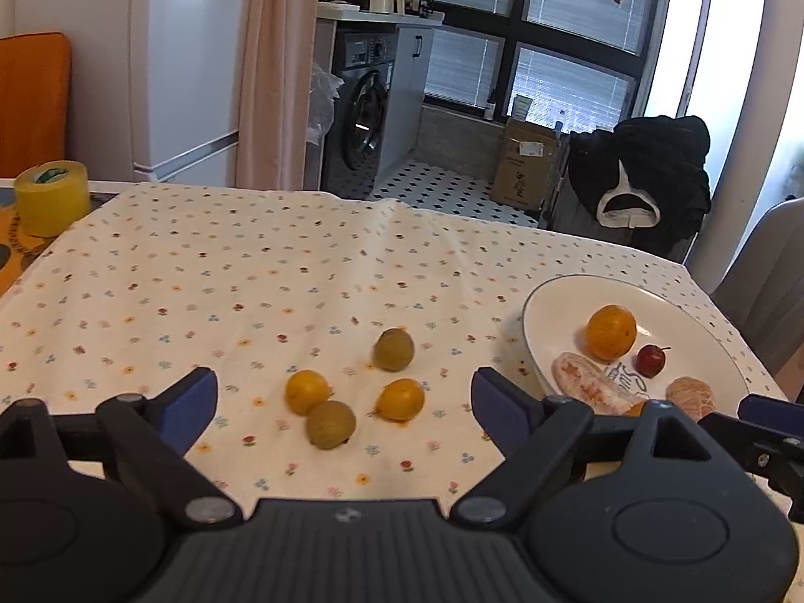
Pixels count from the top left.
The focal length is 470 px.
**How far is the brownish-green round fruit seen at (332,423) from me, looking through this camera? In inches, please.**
Roughly 9.2 inches.

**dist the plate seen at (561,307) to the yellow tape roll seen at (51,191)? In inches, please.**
Roughly 17.9 inches.

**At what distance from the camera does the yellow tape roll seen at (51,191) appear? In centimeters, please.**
Roughly 36.4 centimeters.

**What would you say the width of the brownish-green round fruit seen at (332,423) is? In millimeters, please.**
Roughly 28 millimeters.

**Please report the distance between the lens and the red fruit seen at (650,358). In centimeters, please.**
Roughly 29.9 centimeters.

